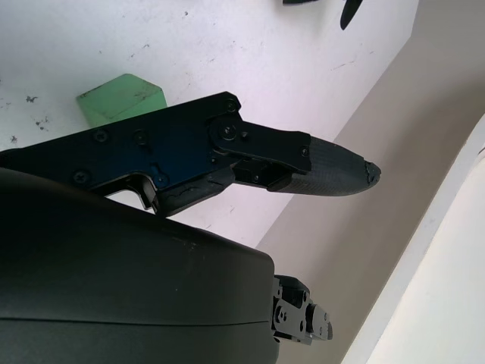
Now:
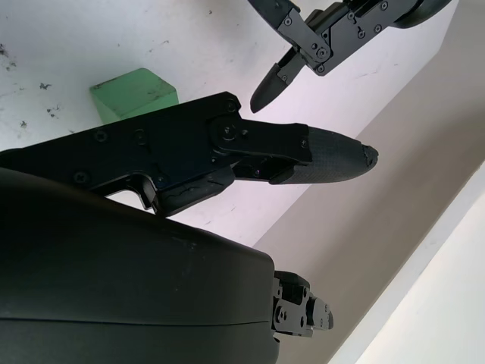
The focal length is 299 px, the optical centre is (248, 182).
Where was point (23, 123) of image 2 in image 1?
[14, 138]
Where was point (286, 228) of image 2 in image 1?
[287, 226]
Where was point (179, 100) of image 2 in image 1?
[167, 101]
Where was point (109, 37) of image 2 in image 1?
[90, 45]
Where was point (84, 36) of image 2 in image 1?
[65, 46]
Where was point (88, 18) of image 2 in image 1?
[67, 27]
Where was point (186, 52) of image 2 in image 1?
[167, 55]
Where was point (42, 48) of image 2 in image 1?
[25, 60]
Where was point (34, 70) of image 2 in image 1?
[19, 83]
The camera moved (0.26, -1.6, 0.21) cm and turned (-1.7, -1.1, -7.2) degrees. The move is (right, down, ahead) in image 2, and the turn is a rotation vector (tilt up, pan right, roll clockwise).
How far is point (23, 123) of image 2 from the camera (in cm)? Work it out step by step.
In image 1: (14, 138)
Lens distortion: small
Without the rotation = (14, 138) rotated by (1.7, 1.1, 7.2) degrees = (29, 101)
Parallax in y = 101 - 123 = -22 px
Pixels from centre = 101 - 182 = -81 px
Depth = (focal length × move down - pixels from centre × move ahead) / parallax = (299 × (-1.6) - (-81) × 0.21) / (-22) = (-478.4 - (-17.01)) / (-22) = -461.39 / (-22) = 21.0 cm
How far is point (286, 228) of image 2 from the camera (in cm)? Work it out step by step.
In image 1: (287, 226)
Lens distortion: small
Without the rotation = (287, 226) rotated by (1.7, 1.1, 7.2) degrees = (287, 222)
Parallax in y = 222 - 228 = -6 px, too small to triangulate
Depth ≈ 72.6 cm
